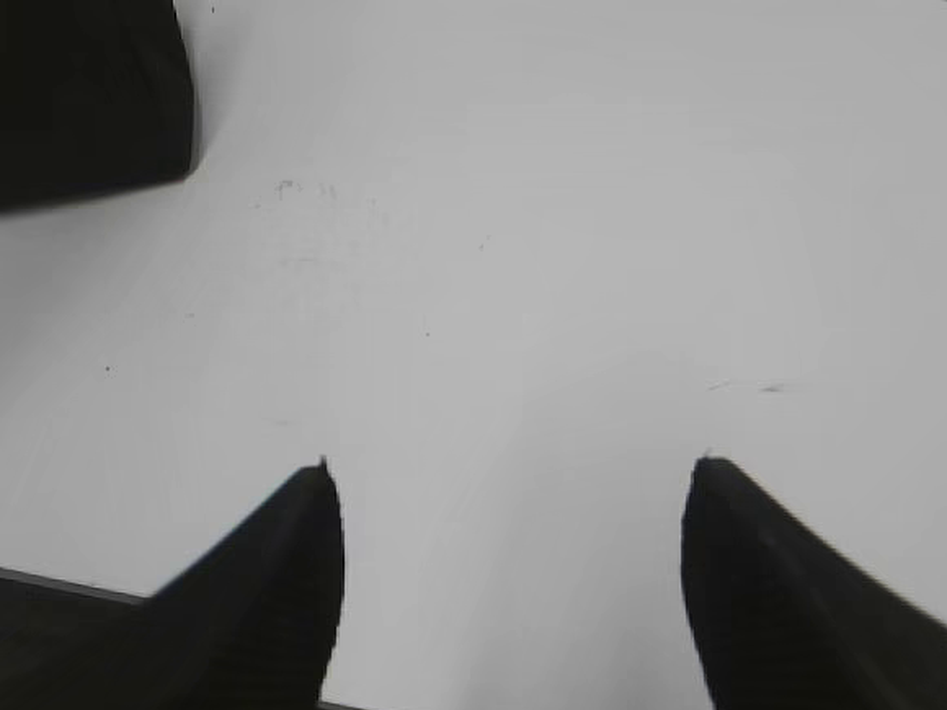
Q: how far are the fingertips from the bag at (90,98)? 39.2 centimeters
